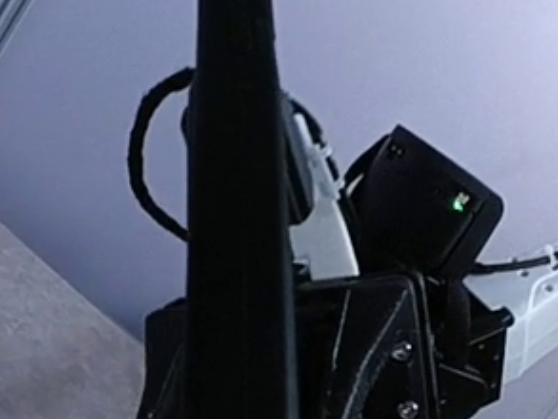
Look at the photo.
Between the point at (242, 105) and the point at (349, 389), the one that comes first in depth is the point at (242, 105).
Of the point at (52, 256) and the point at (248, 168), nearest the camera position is the point at (248, 168).
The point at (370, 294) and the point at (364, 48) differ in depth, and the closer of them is the point at (370, 294).
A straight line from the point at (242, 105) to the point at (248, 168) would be 1.0 centimeters long.
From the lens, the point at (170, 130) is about 78.3 centimeters away.
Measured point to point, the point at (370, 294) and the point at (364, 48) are 55.8 centimeters apart.
